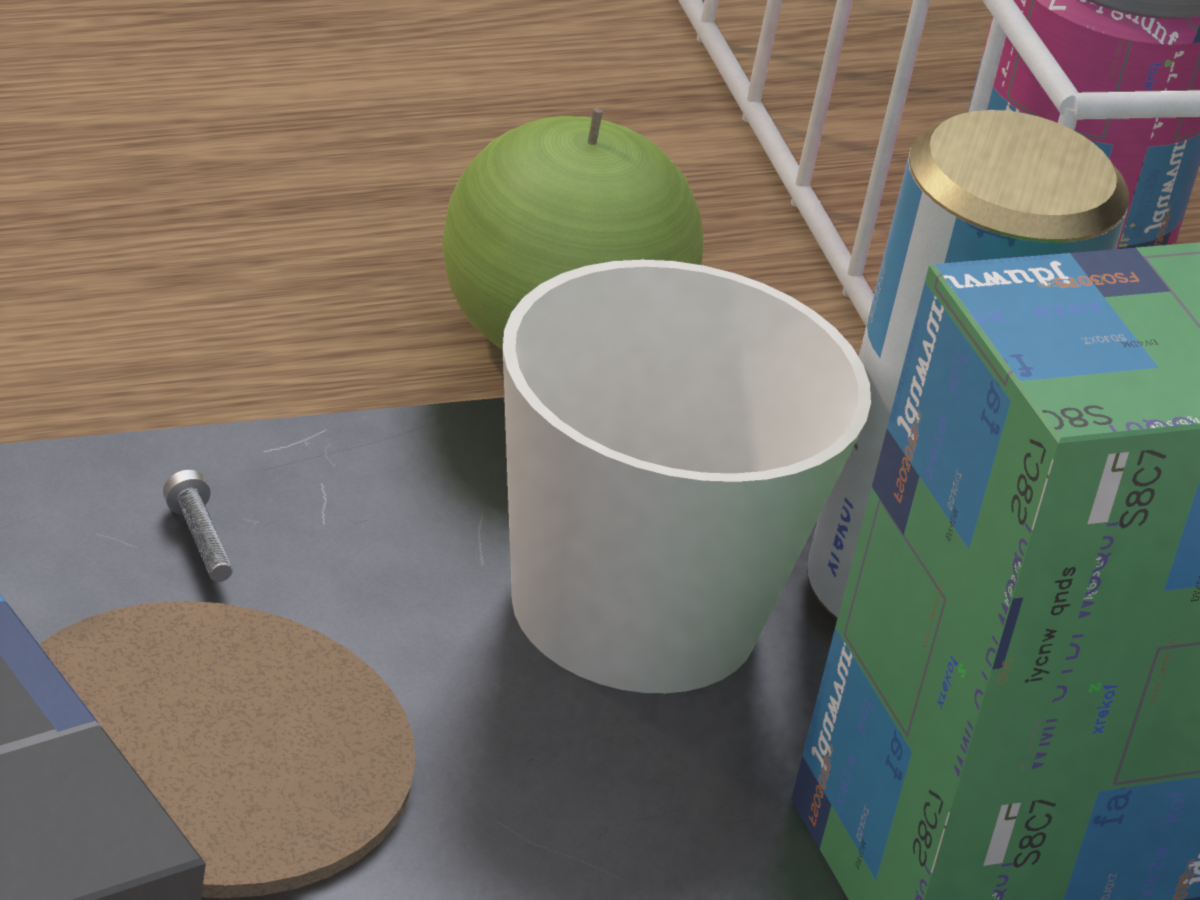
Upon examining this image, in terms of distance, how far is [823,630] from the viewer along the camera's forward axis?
932mm

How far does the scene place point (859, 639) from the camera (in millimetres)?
834

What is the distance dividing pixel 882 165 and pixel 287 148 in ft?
0.576

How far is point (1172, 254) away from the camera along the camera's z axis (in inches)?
31.63

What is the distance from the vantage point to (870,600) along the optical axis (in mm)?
827

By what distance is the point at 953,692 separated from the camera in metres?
0.793

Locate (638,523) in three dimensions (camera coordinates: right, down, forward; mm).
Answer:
(9, 17, 858)

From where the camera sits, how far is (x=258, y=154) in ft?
3.500

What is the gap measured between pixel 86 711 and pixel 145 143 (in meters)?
0.475

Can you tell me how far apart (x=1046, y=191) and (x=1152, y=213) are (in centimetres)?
17.4

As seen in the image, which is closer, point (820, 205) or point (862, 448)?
point (862, 448)

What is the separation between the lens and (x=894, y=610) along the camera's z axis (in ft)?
2.677

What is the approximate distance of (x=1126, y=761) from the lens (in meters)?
0.811

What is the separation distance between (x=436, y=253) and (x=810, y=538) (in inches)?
5.93

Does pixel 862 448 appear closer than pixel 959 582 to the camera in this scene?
No

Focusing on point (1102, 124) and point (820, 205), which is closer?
point (1102, 124)

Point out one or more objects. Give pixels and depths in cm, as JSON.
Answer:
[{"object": "cup", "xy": [675, 397], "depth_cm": 92.9}]

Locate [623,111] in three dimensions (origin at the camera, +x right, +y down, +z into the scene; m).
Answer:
(0.007, -0.103, 1.119)
